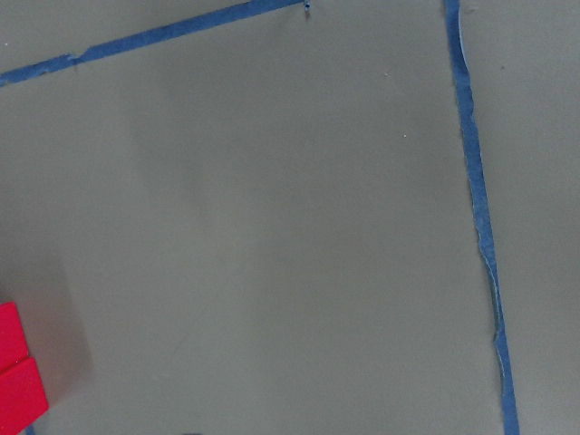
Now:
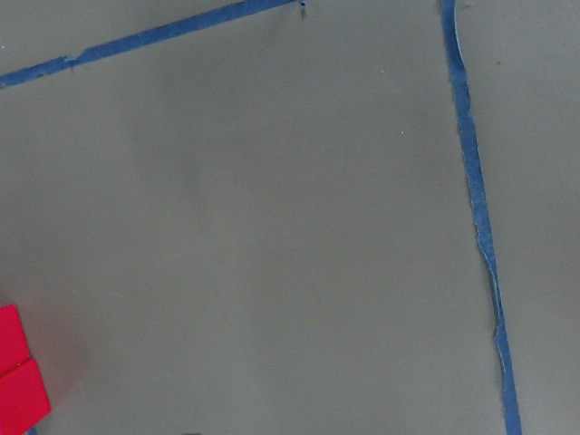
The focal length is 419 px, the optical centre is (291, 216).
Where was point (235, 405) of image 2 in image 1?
[233, 406]
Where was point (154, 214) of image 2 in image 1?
[155, 213]
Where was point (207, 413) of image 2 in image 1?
[206, 414]
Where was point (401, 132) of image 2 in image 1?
[403, 136]
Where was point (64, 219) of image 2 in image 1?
[65, 217]
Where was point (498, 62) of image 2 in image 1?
[502, 67]
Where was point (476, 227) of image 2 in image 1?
[477, 231]
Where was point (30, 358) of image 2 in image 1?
[28, 356]
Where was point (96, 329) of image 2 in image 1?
[95, 328]
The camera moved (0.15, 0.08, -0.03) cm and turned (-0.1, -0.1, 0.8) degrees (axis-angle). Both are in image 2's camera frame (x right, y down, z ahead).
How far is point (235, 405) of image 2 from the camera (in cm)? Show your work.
Same point in image 1: (233, 406)
Lens distortion: small
Without the rotation = (233, 406) rotated by (0.1, 0.1, -0.8) degrees = (236, 406)
Parallax in x = 236 - 235 = 1 px, too small to triangulate
Depth by eye ≈ 33.5 cm
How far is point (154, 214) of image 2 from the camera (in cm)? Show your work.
Same point in image 1: (155, 213)
Lens distortion: small
Without the rotation = (155, 213) rotated by (0.1, 0.1, -0.8) degrees = (156, 214)
Parallax in x = 156 - 154 = 2 px, too small to triangulate
Depth by eye ≈ 32.4 cm
